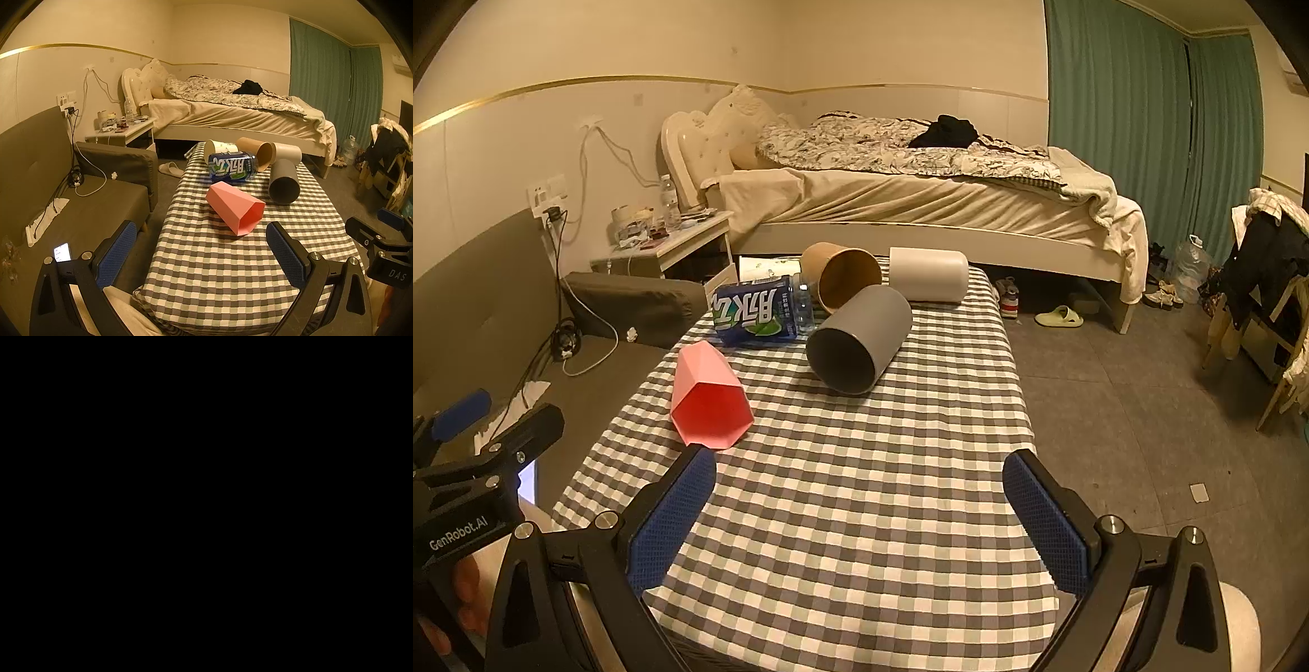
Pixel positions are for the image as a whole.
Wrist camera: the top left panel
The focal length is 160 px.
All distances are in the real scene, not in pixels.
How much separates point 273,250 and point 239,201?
0.473ft

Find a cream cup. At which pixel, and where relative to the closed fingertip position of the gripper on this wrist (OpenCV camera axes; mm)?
[287,153], offset (265, -106, 296)

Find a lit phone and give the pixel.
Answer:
[62, 252]

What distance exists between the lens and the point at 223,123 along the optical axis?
1286mm

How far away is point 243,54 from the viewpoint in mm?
2027

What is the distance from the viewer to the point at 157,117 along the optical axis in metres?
1.319

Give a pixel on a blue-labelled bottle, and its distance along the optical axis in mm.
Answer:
[232, 166], 346 mm

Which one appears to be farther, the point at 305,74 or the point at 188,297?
the point at 305,74

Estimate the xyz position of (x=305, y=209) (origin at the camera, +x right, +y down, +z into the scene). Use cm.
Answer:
(23.6, 7.2, 29.6)

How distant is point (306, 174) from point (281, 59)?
2.751 meters

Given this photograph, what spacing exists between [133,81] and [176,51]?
5.315ft

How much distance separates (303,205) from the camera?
30.8cm

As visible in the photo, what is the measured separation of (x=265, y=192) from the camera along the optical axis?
1.141 ft

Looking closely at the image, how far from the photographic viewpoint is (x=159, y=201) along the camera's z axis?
104.5cm

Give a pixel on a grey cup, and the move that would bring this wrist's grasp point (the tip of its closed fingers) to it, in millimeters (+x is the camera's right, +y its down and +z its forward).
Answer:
(283, 182), offset (177, -24, 175)

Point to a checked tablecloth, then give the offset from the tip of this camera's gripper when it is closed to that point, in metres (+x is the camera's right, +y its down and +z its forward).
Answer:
(219, 271), offset (0.027, 0.097, 0.063)

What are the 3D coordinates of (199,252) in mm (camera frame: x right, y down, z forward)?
(-1, 114, 220)

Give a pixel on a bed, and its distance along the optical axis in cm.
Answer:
(232, 113), 123.5 cm

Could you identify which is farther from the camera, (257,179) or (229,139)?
(229,139)

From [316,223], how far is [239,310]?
23.7 cm

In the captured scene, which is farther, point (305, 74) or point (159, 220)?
point (305, 74)

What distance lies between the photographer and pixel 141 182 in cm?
73.1

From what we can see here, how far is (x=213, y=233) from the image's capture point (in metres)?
0.251
